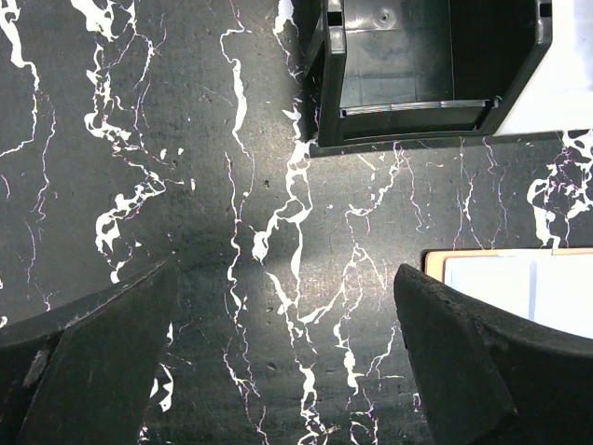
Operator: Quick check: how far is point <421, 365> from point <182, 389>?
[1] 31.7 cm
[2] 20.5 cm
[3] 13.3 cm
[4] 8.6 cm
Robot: 2
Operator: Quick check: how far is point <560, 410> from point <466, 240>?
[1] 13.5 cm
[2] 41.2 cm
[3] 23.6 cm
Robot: 3
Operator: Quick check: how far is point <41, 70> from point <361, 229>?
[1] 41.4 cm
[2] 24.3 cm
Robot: 2
